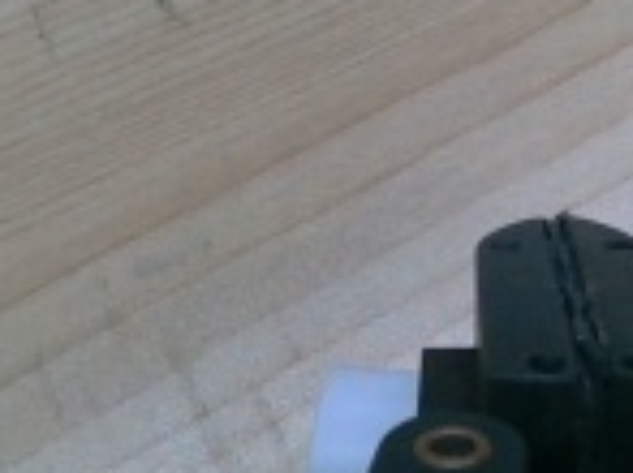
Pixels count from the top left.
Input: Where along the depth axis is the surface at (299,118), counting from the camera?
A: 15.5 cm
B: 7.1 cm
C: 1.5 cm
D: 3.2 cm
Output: A
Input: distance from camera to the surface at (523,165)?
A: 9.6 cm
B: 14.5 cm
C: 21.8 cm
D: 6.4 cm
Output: B
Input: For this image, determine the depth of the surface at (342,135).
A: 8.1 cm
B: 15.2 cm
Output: B
